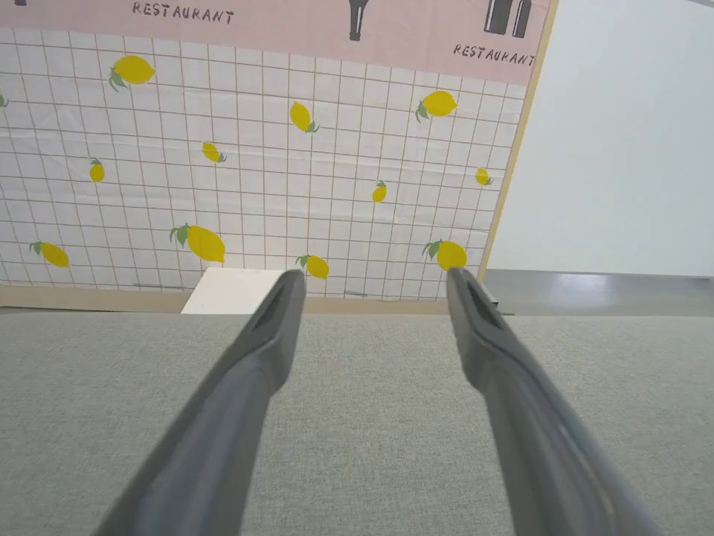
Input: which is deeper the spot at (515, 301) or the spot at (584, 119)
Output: That's the spot at (515, 301).
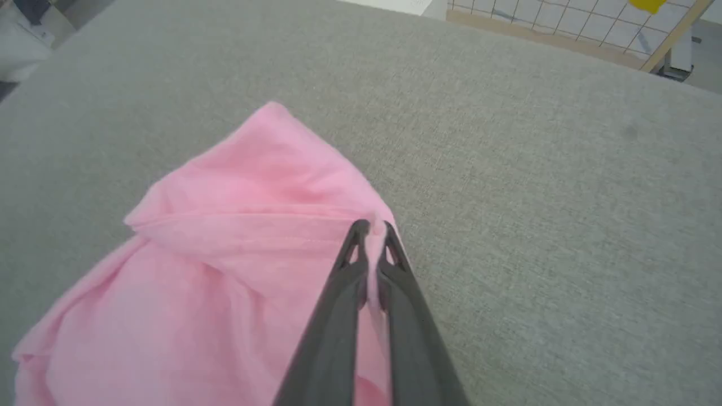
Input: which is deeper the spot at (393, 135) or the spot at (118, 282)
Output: That's the spot at (393, 135).
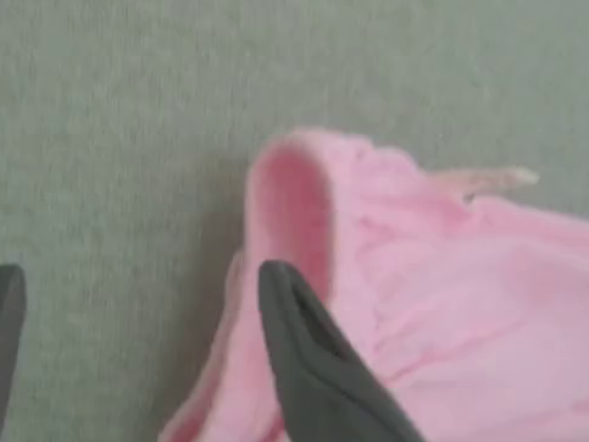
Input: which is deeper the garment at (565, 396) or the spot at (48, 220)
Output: That's the garment at (565, 396).
